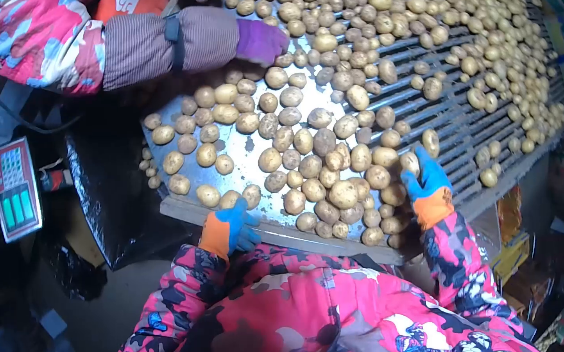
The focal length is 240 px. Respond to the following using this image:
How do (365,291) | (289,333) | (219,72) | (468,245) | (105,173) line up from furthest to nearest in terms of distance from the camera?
(105,173)
(219,72)
(468,245)
(365,291)
(289,333)

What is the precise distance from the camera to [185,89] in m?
0.487

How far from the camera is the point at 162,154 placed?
0.509m

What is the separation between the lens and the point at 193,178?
517 millimetres

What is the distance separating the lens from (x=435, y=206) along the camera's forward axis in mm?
343

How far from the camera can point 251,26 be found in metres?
0.359

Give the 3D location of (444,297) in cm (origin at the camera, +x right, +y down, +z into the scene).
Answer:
(25.9, 19.9, 28.8)

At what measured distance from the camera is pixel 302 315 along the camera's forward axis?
189 millimetres

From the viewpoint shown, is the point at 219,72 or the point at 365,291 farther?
the point at 219,72

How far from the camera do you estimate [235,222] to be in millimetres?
419

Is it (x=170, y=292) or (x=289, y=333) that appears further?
(x=170, y=292)

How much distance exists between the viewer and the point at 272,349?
0.513 feet

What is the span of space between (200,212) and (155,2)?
553 mm

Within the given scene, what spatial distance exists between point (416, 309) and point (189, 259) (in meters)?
0.336

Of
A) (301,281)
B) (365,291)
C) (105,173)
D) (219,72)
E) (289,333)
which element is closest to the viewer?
(289,333)

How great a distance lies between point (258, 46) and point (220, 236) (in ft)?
1.105

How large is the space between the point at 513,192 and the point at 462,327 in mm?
1032

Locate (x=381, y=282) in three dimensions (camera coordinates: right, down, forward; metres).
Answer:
(0.109, 0.119, 0.232)

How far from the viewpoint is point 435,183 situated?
354mm

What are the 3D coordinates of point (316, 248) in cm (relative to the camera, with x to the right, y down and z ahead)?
(7.0, 15.0, 48.1)

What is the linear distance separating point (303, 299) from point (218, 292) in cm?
20.1

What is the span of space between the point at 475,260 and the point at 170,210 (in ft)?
1.907

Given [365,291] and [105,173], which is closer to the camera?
[365,291]
